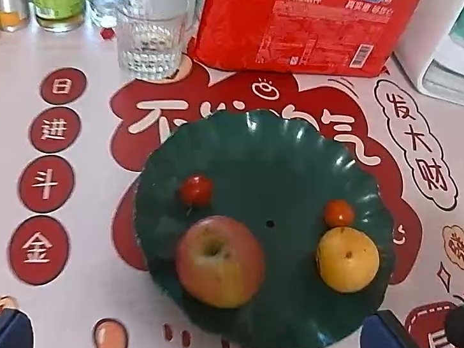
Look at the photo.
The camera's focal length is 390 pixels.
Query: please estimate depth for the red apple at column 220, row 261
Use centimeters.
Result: 26.3 centimeters from the camera.
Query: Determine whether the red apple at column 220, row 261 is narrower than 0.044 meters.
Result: No.
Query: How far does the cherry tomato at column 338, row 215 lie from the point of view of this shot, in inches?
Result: Close to 13.5 inches.
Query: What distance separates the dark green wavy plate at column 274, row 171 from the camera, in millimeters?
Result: Around 378 millimeters.
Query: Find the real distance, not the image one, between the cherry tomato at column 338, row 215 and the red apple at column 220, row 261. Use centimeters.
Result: Close to 14.3 centimeters.
